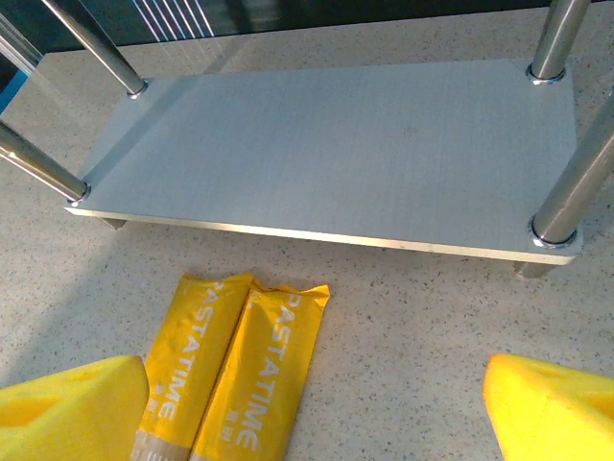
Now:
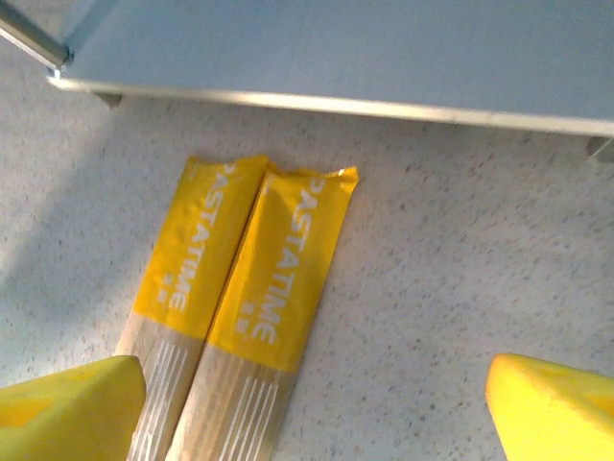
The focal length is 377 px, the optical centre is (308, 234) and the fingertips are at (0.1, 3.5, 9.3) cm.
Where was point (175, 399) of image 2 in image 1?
out of view
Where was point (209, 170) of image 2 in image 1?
[201, 286]
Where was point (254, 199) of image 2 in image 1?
[240, 312]
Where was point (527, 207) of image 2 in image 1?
[472, 316]
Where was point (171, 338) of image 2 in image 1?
[158, 448]
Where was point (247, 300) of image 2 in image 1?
[231, 407]
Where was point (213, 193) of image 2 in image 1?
[204, 307]
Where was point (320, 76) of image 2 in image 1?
[296, 213]
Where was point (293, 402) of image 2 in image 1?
out of view
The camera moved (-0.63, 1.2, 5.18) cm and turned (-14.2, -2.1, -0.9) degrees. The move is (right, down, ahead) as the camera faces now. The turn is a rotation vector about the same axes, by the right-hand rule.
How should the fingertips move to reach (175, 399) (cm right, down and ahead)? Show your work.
In image 1: out of view, so can't triangulate
Depth by eye ≈ 28.0 cm
Right of the camera ≈ -10.0 cm
Down from the camera ≈ 12.4 cm
Offset = (right, down, depth) - fingertips = (-10.0, 12.4, 28.0) - (0.1, 3.5, 9.3) = (-10.1, 8.9, 18.7) cm
Between the fingers? no
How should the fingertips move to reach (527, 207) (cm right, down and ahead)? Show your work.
In image 1: (472, 316)
Lens distortion: small
Corrected for the turn = (472, 316) rotated by (14.2, 2.1, 0.9) degrees = (484, 224)
Parallax in x = 484 - 527 = -43 px
Pixels from centre = 484 - 308 = 176 px
Depth = (focal length × move right - pixels from centre × move ahead) / parallax = (377 × (-0.63) - 176 × 5.18) / (-43) = (-237.51 - 911.68) / (-43) = -1149.19 / (-43) = 26.7 cm
Right of the camera ≈ 15.7 cm
Down from the camera ≈ -1.9 cm
Offset = (right, down, depth) - fingertips = (15.7, -1.9, 26.7) - (0.1, 3.5, 9.3) = (15.6, -5.4, 17.4) cm
Between the fingers? no
